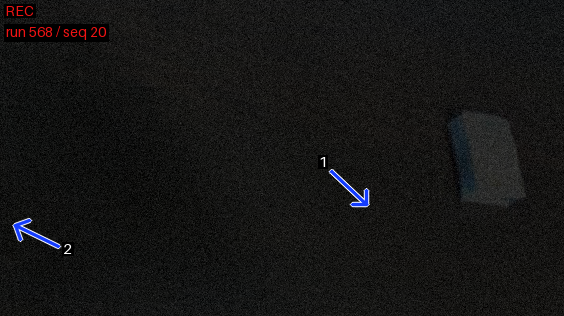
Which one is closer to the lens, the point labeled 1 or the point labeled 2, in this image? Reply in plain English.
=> Depth-wise, of the point labeled 1 and the point labeled 2, the nearer is the point labeled 2.
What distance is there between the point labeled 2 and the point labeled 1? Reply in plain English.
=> Going straight from the point labeled 2 to the point labeled 1 covers 257 millimeters.
